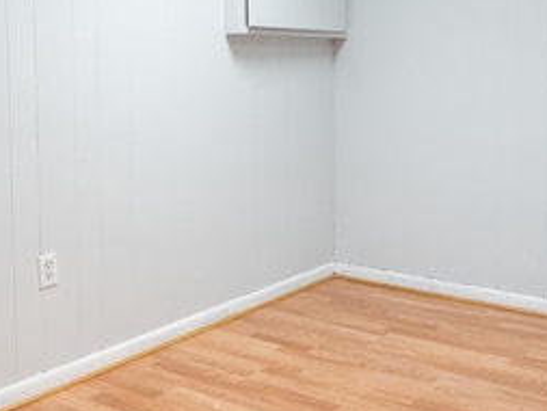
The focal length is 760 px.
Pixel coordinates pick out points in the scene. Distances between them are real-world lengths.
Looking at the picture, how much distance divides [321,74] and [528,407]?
2.21 m

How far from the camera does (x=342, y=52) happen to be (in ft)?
14.1

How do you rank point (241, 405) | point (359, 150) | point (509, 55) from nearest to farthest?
point (241, 405) < point (509, 55) < point (359, 150)

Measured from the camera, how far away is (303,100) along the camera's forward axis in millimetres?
4174

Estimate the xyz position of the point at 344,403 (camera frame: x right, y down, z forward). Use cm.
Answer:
(27, 71, 287)

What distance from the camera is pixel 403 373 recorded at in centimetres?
311

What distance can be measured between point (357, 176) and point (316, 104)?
18.7 inches

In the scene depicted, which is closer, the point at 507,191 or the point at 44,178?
the point at 44,178

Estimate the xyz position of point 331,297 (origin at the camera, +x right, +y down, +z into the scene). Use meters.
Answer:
(0.32, 0.48, 4.16)

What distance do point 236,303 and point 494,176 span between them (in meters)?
1.43

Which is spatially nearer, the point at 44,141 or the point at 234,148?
the point at 44,141

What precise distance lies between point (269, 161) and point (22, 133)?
4.61ft

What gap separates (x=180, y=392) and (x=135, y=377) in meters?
0.26

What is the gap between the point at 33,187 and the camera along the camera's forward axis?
9.79ft

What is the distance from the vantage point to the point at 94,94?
3130mm

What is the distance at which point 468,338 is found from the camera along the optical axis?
11.3 ft

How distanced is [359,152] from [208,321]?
1.29 m

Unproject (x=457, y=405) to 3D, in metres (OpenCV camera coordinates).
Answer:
(0.67, 0.71, 2.79)

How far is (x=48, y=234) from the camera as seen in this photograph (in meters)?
3.07

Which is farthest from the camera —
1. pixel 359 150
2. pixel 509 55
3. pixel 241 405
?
pixel 359 150

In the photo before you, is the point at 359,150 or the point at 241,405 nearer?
the point at 241,405

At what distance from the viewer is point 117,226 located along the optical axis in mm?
3305

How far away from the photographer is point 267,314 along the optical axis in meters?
3.91
